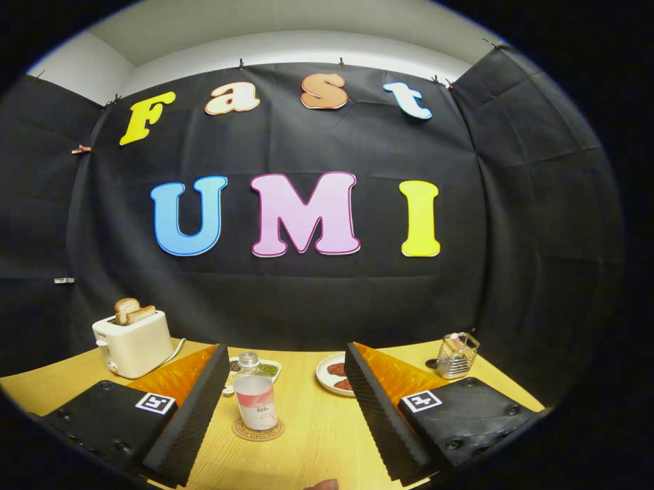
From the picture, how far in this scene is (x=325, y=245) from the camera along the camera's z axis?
2.419ft

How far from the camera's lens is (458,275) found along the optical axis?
0.771 meters

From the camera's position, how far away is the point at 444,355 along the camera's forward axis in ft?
1.468

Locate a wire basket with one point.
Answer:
(458, 356)

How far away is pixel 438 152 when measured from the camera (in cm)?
79.1

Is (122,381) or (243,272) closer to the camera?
(122,381)

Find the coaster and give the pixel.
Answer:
(258, 430)

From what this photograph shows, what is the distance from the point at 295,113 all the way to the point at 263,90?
0.720 ft

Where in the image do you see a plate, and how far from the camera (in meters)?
[333, 374], 0.438 meters

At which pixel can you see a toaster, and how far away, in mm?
(133,342), 358 mm

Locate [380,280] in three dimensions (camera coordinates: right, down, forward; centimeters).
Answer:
(17.7, 13.2, 74.8)

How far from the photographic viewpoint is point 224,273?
2.342 ft

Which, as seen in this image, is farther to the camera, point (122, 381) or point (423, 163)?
point (423, 163)

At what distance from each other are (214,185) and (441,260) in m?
0.850

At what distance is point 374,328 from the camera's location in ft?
2.435

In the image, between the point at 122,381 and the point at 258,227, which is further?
the point at 258,227

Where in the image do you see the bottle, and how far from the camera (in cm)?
(254, 395), 22.5 cm

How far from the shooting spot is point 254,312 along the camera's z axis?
0.715m

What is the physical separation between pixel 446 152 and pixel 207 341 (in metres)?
1.245

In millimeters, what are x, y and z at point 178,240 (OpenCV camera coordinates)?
(-518, -21, 707)

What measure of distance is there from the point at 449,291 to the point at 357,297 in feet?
1.174

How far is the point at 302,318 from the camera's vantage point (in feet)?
2.380
